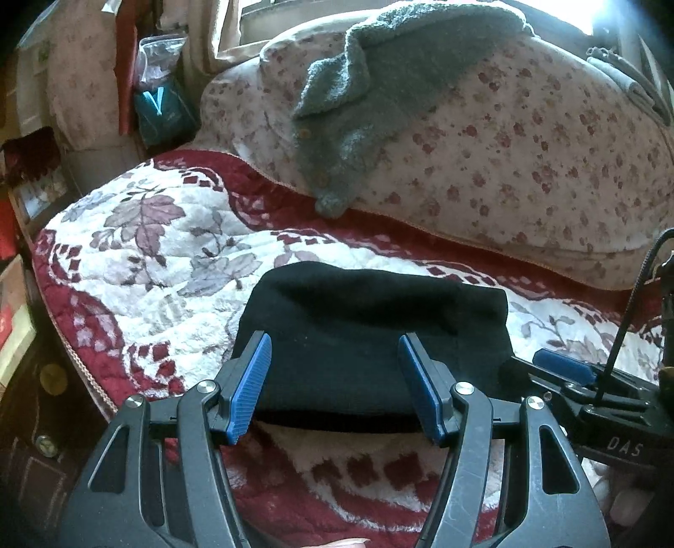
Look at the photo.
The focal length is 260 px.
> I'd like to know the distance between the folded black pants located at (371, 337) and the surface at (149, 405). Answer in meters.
About 0.163m.
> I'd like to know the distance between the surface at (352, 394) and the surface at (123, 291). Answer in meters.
About 0.348m.
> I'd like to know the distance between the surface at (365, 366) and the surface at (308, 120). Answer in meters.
About 0.514m.
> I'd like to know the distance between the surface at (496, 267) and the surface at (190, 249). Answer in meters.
About 0.519m.
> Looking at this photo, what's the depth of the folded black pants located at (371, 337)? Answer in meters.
About 0.198m.
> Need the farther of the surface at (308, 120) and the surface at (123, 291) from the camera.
The surface at (308, 120).
